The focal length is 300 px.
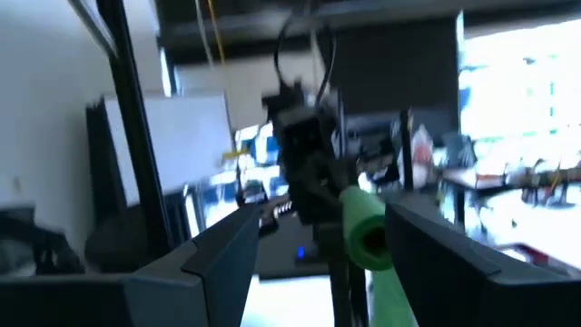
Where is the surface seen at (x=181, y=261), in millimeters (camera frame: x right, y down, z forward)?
(-25, 21, 64)

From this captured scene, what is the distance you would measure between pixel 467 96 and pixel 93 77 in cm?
387.3

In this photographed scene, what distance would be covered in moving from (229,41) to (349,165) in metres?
3.33

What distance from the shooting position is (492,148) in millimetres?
3304

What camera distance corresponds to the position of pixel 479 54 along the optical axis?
315.0cm

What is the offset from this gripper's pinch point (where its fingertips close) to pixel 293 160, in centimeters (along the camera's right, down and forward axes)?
(-1.3, -2.3, 21.6)

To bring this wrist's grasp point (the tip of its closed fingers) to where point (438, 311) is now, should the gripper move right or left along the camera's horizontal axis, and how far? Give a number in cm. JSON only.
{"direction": "right", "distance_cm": 2.5}

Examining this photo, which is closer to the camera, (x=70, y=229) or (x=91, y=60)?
(x=70, y=229)

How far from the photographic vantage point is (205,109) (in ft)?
10.30

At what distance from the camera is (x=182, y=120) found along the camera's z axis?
2.90 metres

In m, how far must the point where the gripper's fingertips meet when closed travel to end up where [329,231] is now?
0.52

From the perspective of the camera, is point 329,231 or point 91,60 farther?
point 91,60

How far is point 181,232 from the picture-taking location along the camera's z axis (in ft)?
9.74

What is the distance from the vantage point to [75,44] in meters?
2.63

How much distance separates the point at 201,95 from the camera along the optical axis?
3.09 meters

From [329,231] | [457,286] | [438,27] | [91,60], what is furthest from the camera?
[438,27]

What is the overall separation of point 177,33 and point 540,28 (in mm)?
3873

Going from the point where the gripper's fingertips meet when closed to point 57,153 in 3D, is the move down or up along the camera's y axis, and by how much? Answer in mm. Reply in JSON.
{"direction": "up", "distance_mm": 114}

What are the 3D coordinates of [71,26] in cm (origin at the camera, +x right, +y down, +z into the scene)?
(-201.3, -123.3, 259.7)

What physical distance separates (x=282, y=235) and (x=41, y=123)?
7.790 ft

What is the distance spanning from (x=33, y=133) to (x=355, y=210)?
3.01 meters

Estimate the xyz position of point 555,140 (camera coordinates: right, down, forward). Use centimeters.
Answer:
(285.8, -26.5, 319.7)

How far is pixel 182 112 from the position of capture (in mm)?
2907

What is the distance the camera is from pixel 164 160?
8.916 ft

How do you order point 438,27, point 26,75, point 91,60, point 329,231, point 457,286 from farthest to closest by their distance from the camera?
1. point 438,27
2. point 91,60
3. point 26,75
4. point 329,231
5. point 457,286

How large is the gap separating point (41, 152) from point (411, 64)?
11.699 feet

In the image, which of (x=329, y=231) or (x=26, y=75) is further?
(x=26, y=75)
